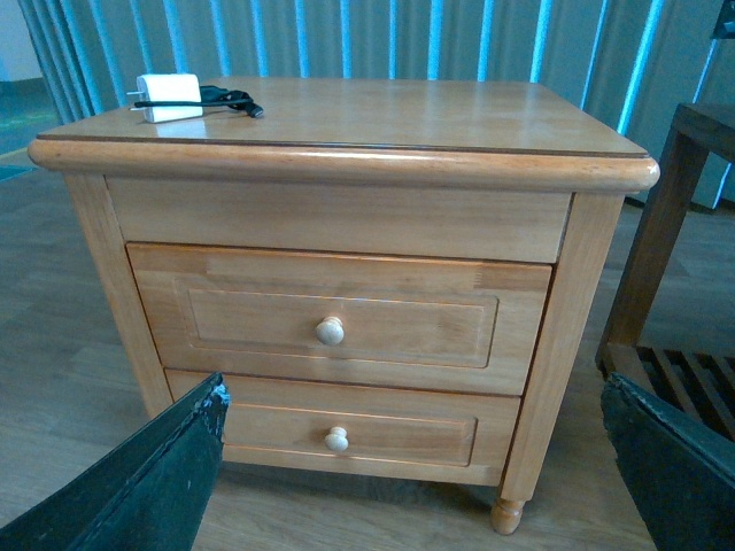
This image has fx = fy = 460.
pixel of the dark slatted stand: (666, 230)
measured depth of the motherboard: no motherboard in view
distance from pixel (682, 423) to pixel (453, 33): 159.8 cm
